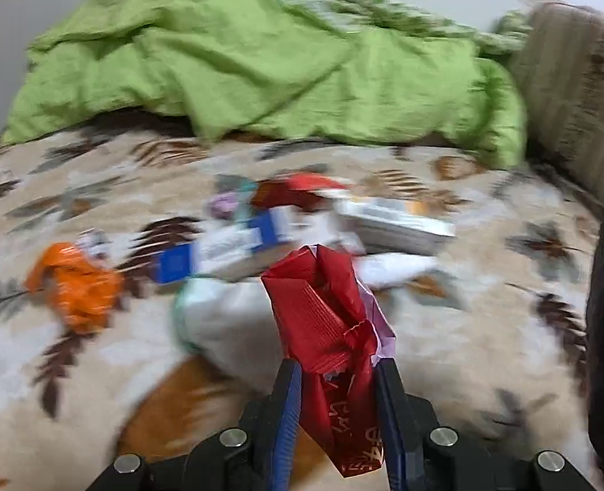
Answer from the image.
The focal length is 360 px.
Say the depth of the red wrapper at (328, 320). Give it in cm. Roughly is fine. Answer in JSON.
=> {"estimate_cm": 12}
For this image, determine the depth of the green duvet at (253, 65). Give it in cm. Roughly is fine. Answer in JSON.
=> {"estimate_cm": 51}
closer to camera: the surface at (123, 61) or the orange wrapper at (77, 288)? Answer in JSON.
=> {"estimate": "orange wrapper at (77, 288)"}
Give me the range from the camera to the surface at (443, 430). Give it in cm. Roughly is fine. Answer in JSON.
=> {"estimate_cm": 7}
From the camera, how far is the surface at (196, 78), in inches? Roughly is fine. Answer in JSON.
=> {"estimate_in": 19}
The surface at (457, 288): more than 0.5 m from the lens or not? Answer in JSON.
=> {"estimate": false}
